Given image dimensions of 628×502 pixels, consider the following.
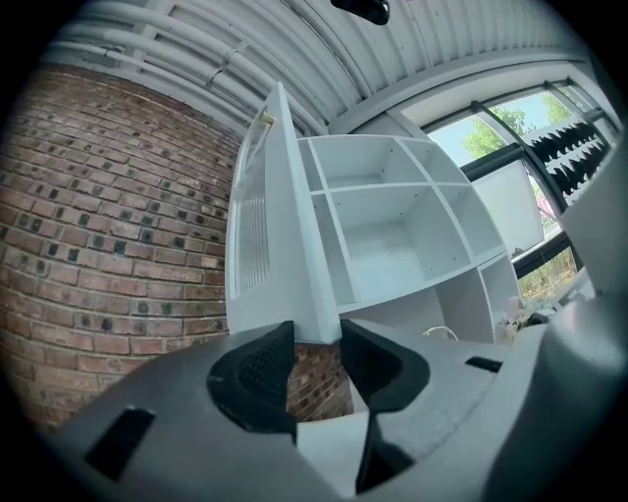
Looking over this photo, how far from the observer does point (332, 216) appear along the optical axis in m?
0.39

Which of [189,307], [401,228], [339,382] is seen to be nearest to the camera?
[189,307]

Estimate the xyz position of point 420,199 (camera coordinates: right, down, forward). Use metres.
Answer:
(0.429, -0.206, 0.512)

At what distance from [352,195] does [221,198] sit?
627 millimetres

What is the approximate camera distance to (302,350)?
69.0 cm

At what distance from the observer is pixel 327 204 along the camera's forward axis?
1.375 feet

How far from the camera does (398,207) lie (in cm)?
55.5

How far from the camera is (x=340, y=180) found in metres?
0.76

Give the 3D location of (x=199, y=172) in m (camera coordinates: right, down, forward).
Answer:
(-0.575, -0.390, 0.579)

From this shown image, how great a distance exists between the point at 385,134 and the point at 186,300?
174.4 cm

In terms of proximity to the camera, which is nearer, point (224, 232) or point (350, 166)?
point (224, 232)

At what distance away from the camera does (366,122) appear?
1.19 meters

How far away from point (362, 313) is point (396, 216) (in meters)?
0.65

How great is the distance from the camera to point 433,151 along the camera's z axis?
23.48 inches

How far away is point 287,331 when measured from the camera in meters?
0.08

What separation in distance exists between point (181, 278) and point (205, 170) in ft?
1.84

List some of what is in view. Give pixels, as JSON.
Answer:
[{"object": "door", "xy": [280, 244]}]

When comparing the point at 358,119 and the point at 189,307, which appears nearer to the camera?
the point at 189,307
